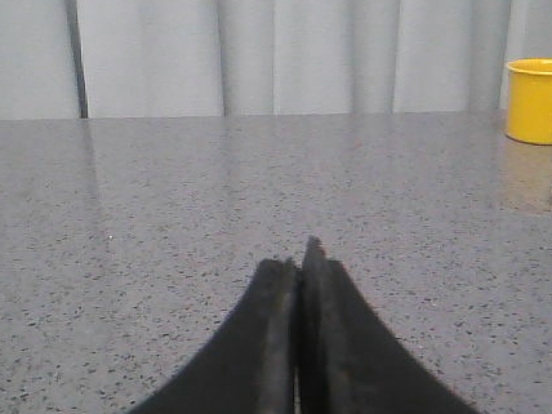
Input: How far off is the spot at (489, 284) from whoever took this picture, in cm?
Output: I'd say 33.3 cm.
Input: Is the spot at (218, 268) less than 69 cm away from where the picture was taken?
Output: Yes.
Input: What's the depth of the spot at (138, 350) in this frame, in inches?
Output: Around 11.5 in.
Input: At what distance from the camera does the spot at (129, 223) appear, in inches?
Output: That's 16.9 in.
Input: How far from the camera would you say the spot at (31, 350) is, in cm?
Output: The camera is 29.7 cm from the spot at (31, 350).
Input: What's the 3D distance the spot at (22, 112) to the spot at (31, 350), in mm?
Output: About 469 mm apart.
